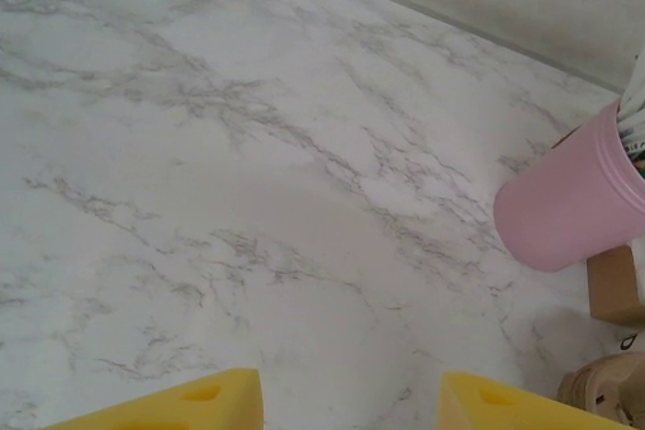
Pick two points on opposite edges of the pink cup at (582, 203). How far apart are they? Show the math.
Real size ~ 10.0 cm
Endpoints: (546, 153), (614, 247)
Size in pixels = sqrt((614 - 546)**2 + (247 - 153)**2) = 116 px
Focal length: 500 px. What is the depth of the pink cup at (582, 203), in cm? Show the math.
Distance = focal length * real size / size in pixels = 500 * 10.0 / 116 = 43.1 cm
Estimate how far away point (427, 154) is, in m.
0.500
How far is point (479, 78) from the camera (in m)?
0.565
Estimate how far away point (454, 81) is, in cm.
54.9
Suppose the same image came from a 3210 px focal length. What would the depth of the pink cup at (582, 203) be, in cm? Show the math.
Distance = focal length * real size / size in pixels = 3210 * 10.0 / 116 = 276.7 cm
